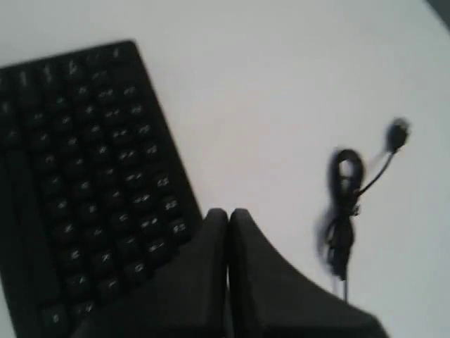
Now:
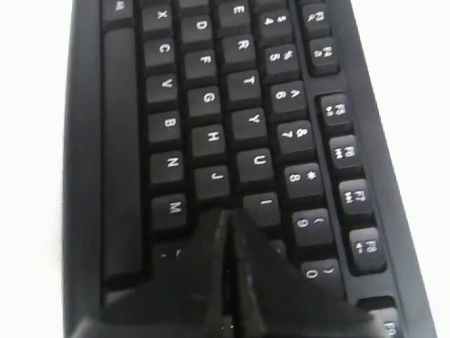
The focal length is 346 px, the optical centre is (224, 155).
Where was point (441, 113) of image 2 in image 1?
[226, 164]
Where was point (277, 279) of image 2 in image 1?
on the gripper
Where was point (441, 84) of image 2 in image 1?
[225, 146]
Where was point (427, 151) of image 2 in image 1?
[220, 187]
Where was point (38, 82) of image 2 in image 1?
out of view
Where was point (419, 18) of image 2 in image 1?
[210, 107]
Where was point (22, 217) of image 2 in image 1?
out of view
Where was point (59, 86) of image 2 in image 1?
out of view
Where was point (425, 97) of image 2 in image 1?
[216, 155]
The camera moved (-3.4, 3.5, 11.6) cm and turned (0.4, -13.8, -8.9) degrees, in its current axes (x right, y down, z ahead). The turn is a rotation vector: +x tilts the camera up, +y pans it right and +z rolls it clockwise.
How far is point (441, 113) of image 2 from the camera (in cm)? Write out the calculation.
Match in image 1: (226, 164)
Lens distortion: small
Corrected for the turn = (226, 164) rotated by (-0.4, 13.8, 8.9) degrees = (309, 174)
Shift in x = 309 - 441 = -132 px
Pixels from centre = 309 - 224 = 85 px
Depth = (focal length * move right - pixels from centre * move ahead) / shift = (346 * (-3.4) - 85 * 11.6) / (-132) = (-1176.4 - 986) / (-132) = -2162.4 / (-132) = 16.4 cm
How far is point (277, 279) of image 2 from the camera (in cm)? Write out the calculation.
Match in image 1: it moves with the camera, so can't triangulate
Depth by eye: about 7.2 cm
